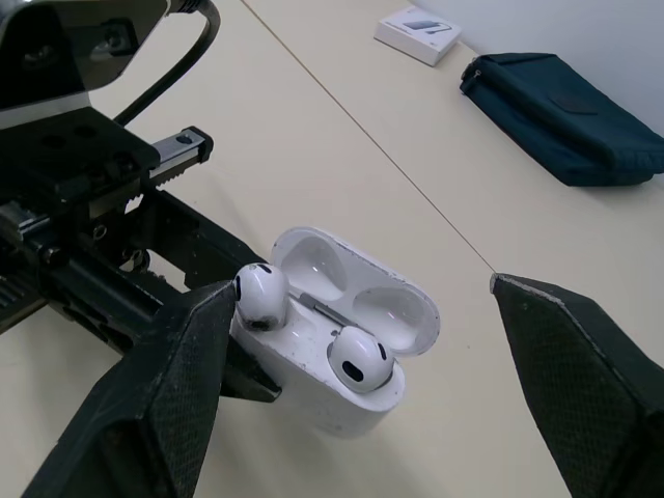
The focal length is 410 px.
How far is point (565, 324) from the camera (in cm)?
7.2
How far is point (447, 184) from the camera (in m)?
0.384
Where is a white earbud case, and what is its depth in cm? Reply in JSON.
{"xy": [342, 287], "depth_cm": 11.8}
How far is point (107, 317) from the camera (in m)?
0.102
